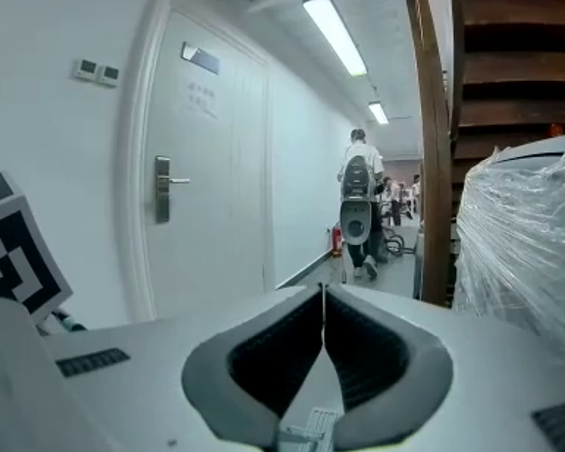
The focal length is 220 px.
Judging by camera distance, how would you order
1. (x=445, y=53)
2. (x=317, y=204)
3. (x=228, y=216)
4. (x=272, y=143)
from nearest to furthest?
(x=445, y=53) → (x=228, y=216) → (x=272, y=143) → (x=317, y=204)

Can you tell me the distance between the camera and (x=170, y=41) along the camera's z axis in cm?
95.2

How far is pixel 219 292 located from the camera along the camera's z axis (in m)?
1.565

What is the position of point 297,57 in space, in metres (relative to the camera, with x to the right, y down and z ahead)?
(0.102, -1.835, 1.985)

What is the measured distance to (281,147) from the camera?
1.955 m

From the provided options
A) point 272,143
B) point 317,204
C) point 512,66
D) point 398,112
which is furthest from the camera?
point 398,112

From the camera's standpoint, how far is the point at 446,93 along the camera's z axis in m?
0.888

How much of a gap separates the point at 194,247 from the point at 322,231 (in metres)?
1.864

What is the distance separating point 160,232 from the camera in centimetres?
117.0

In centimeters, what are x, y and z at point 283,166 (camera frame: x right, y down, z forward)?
(0.5, -55.5, 203.8)

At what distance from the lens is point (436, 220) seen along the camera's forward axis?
42.10 inches

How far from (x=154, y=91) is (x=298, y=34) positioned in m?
1.758

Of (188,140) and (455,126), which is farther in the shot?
(188,140)

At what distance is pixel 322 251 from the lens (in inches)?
116.66

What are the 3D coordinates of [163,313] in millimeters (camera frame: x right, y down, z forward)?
(-672, 508, 1223)

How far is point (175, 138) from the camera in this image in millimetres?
1144

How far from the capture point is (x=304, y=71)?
2.144 m

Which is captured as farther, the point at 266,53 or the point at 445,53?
the point at 266,53

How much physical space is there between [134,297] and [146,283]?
0.089 metres

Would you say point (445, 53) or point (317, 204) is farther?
point (317, 204)

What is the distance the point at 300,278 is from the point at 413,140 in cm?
340.0

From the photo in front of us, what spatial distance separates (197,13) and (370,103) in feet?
9.278

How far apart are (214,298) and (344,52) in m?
2.371
